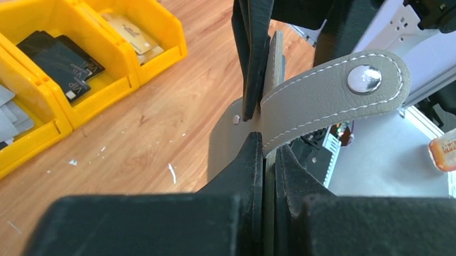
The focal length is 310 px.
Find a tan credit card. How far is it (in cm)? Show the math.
Pixel: (143, 43)
Opposite edges: (111, 12), (149, 50)
Size in pixels = sqrt((149 - 111)^2 + (50 - 12)^2) = 54 px
True size: about 10.3 cm
Depth = focal length * true size / size in pixels = 310 * 10.3 / 54 = 59.1 cm
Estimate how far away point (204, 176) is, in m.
0.506
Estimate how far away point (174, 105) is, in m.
0.544
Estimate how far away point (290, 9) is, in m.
0.196
